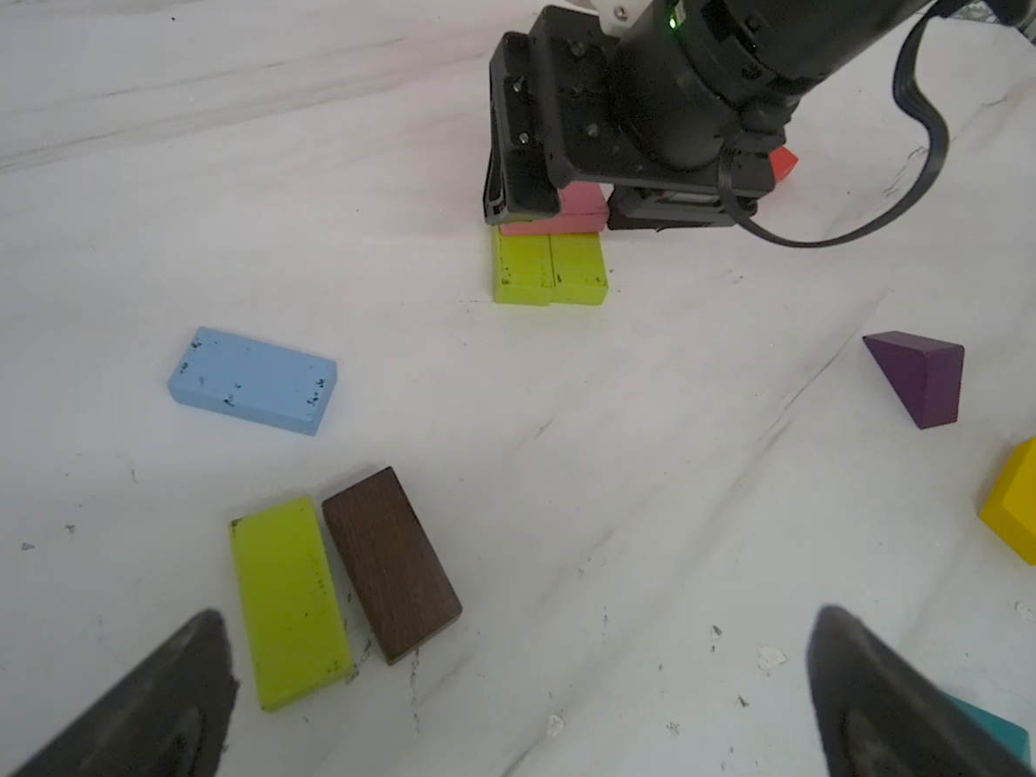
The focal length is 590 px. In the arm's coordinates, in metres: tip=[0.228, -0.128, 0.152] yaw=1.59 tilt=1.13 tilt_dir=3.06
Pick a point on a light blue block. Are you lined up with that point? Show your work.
Light blue block: at (236, 376)
Going straight down, the gripper lands at: (434, 726)
Error right in the image ≈ -0.094 m
Error up in the image ≈ 0.114 m
Image right, in the arm's axes = (cos(yaw), sin(yaw)) = (cos(1.59), sin(1.59)) = (-0.019, 1.000)
Image up, in the arm's axes = (-sin(yaw), cos(yaw)) = (-1.000, -0.019)
Move = error right × image right + error up × image up = -0.094 × (-0.019, 1.000) + 0.114 × (-1.000, -0.019) = (-0.112, -0.096) m
Goal = tip + move = (0.228, -0.128) + (-0.112, -0.096) = (0.116, -0.224) m
Length of the move = √((-0.112)² + (-0.096)²) = 0.148 m
Lined up (within 0.02 m)? 0.148 ≥ 0.02, so no
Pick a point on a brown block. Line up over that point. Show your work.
Brown block: at (405, 591)
Going straight down, the gripper lands at: (434, 726)
Error right in the image ≈ -0.015 m
Error up in the image ≈ 0.037 m
Image right, in the arm's axes = (cos(yaw), sin(yaw)) = (cos(1.59), sin(1.59)) = (-0.019, 1.000)
Image up, in the arm's axes = (-sin(yaw), cos(yaw)) = (-1.000, -0.019)
Move = error right × image right + error up × image up = -0.015 × (-0.019, 1.000) + 0.037 × (-1.000, -0.019) = (-0.037, -0.016) m
Goal = tip + move = (0.228, -0.128) + (-0.037, -0.016) = (0.191, -0.144) m
Length of the move = √((-0.037)² + (-0.016)²) = 0.040 m
Already lined up (within 0.02 m)? 0.040 ≥ 0.02, so no
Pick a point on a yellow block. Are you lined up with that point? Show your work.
Yellow block: at (1030, 511)
Going straight down, the gripper lands at: (434, 726)
Error right in the image ≈ 0.285 m
Error up in the image ≈ 0.082 m
Image right, in the arm's axes = (cos(yaw), sin(yaw)) = (cos(1.59), sin(1.59)) = (-0.019, 1.000)
Image up, in the arm's axes = (-sin(yaw), cos(yaw)) = (-1.000, -0.019)
Move = error right × image right + error up × image up = 0.285 × (-0.019, 1.000) + 0.082 × (-1.000, -0.019) = (-0.087, 0.283) m
Goal = tip + move = (0.228, -0.128) + (-0.087, 0.283) = (0.141, 0.155) m
Length of the move = √((-0.087)² + 0.283²) = 0.296 m
Lined up (within 0.02 m)? 0.296 ≥ 0.02, so no
